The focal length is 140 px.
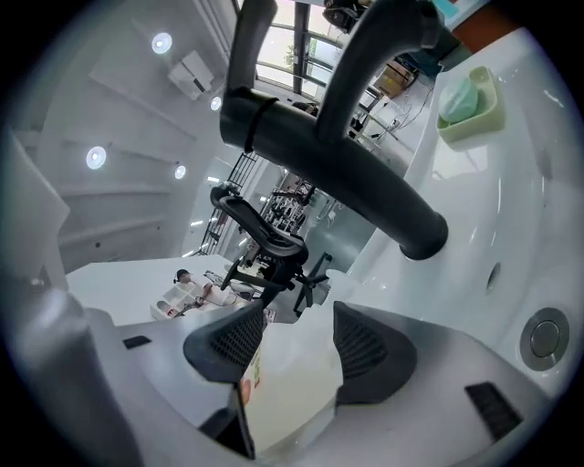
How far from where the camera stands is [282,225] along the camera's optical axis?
6.12 m

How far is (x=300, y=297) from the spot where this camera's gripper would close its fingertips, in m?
1.21

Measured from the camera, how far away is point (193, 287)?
2.44 metres

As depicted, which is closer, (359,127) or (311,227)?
(359,127)

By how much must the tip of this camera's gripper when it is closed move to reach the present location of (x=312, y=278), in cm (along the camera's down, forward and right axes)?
(30.9, 97.4, 14.8)

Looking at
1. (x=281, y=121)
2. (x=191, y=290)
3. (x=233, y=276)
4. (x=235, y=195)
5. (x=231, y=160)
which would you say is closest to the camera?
(x=281, y=121)

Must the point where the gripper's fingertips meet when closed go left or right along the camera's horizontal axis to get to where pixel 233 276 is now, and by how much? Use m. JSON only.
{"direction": "left", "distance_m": 0.384}

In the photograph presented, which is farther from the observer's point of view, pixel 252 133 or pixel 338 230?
pixel 338 230

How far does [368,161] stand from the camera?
7.1 cm

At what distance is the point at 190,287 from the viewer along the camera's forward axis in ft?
7.79

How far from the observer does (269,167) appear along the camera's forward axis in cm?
569.6

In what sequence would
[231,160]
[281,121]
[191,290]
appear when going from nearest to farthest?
[281,121] < [191,290] < [231,160]

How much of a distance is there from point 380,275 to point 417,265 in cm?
3.9

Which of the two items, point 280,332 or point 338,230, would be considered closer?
point 280,332

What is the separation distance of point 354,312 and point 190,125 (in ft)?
22.59

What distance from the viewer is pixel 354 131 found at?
3.486ft

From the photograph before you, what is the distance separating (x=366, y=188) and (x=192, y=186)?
23.350 ft

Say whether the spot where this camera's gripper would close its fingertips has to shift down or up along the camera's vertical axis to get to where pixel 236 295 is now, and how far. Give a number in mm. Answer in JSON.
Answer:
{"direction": "down", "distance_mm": 863}

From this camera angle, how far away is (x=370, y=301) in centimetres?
11.1

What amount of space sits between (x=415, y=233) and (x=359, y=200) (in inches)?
2.04

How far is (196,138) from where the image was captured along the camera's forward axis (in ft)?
13.93

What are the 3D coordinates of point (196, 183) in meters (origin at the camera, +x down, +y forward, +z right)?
(-2.232, 5.171, -4.367)

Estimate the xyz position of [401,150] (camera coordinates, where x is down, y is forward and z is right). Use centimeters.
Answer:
(-78.1, 97.3, 99.3)

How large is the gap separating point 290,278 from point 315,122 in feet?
3.22

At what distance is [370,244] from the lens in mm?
159

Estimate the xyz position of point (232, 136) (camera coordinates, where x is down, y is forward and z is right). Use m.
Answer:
(-0.062, 0.073, -0.040)

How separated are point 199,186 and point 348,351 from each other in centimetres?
713.9
